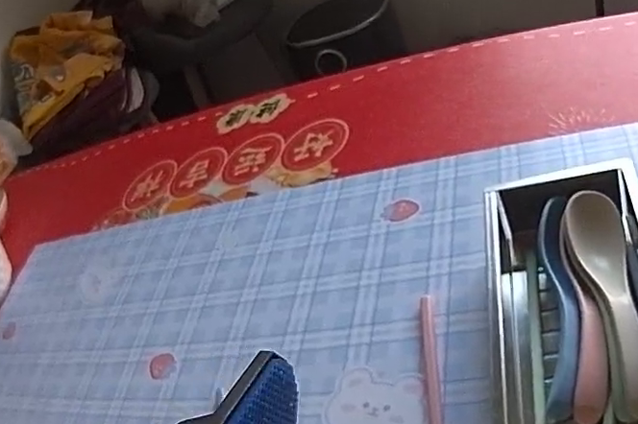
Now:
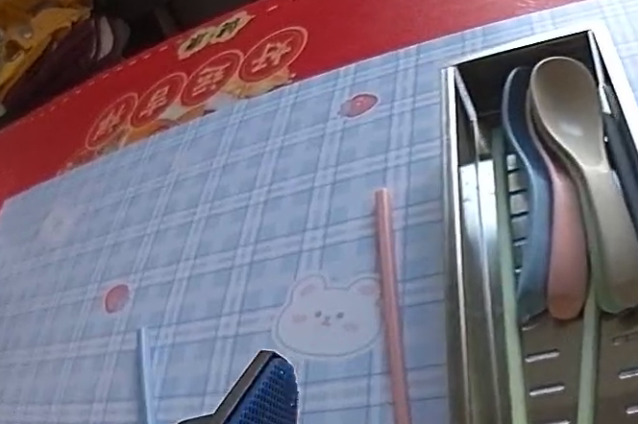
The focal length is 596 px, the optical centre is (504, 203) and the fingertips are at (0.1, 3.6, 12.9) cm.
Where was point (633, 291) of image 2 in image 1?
out of view
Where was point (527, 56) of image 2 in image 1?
[562, 187]
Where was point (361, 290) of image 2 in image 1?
[406, 387]
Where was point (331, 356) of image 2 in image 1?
out of view
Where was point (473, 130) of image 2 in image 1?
[508, 247]
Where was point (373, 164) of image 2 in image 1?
[416, 270]
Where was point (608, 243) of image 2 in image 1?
[627, 364]
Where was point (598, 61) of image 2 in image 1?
[624, 196]
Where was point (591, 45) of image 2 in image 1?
[619, 182]
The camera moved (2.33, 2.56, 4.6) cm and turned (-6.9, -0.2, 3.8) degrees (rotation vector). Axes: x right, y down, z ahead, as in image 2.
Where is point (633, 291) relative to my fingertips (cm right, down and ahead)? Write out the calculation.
Match in image 1: out of view, so can't triangulate
Depth by eye ≈ 24.1 cm
Right of the camera = (x - centre x) × depth / focal length = (633 - 504) × 24.1 / 596 = 5.2 cm
Down from the camera = (y - centre y) × depth / focal length = (291 - 203) × 24.1 / 596 = 3.6 cm
From the fingertips = (right, down, depth) - fingertips = (5.2, 3.6, 24.1) - (0.1, 3.6, 12.9) = (5.1, 0.0, 11.2) cm
Between the fingers? no
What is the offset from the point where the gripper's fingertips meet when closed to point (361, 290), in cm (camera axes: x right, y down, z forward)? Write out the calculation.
Match in image 1: (406, 387)
Lens distortion: small
With the camera's turn undone = (406, 387) rotated by (6.9, 0.2, -3.8) degrees = (421, 317)
Parallax in x = 421 - 361 = 60 px
Pixels from centre = 421 - 504 = -83 px
Depth = (focal length × move right - pixels from centre × move ahead) / parallax = (596 × 2.33 - (-83) × 4.6) / 60 = (1388.68 - (-381.8)) / 60 = 1770.48 / 60 = 29.5 cm
Right of the camera ≈ -7.3 cm
Down from the camera ≈ 4.4 cm
From the fingertips = (right, down, depth) - fingertips = (-7.3, 4.4, 29.5) - (0.1, 3.6, 12.9) = (-7.4, 0.8, 16.6) cm
Between the fingers? no
